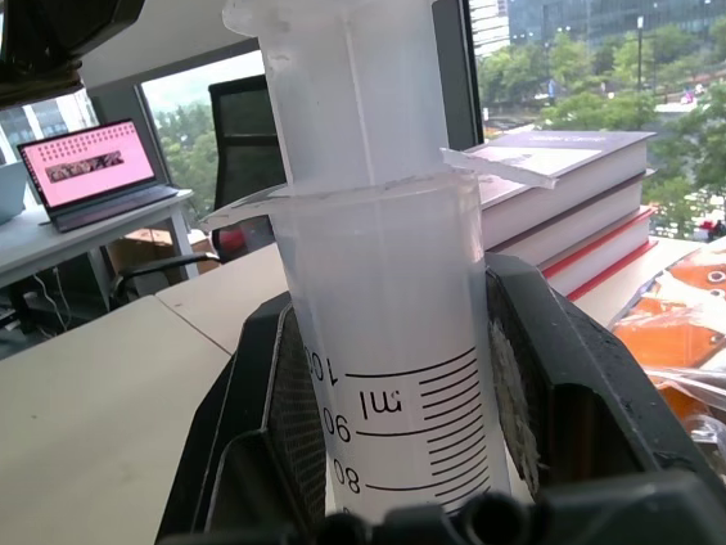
[request] How far apart, point to point, are the barrel at (387, 345) and the surface at (383, 472)? No need to be exact. Reply in plain English.
[reply] Going straight from the barrel at (387, 345) to the surface at (383, 472) covers 23 mm.
[request] How far apart, point to point, are the surface at (369, 117) and the surface at (431, 476)? No need to be exact. Reply in plain English.
[reply] Going straight from the surface at (369, 117) to the surface at (431, 476) covers 60 mm.
[request] How far apart, point to point, are the surface at (590, 241) and the surface at (482, 360)? No need to be exact. Reply in plain English.
[reply] Going straight from the surface at (590, 241) to the surface at (482, 360) covers 388 mm.
[request] How far apart, point to point, are the surface at (724, 280) and the surface at (293, 185)? No need to be exact. Reply in plain English.
[reply] Going straight from the surface at (724, 280) to the surface at (293, 185) covers 294 mm.
[request] Please identify which of the barrel at (387, 345) and the surface at (590, 241) is nearest the camera. Reply in plain English.
[reply] Between the barrel at (387, 345) and the surface at (590, 241), the one more in the foreground is the barrel at (387, 345).
[request] Which is nearer to us in this shot, the surface at (383, 472) or the surface at (724, 280)? Reply in plain English.
[reply] Checking the surface at (383, 472) against the surface at (724, 280), the one with less depth is the surface at (383, 472).
[request] I'd like the distance from the camera to the surface at (369, 117). No need to be exact. Reply in plain English.
[reply] The surface at (369, 117) appears at a camera distance of 76 mm.
[request] Say the depth of the surface at (431, 476). No need to be exact. Reply in plain English.
[reply] The surface at (431, 476) appears at a camera distance of 88 mm.
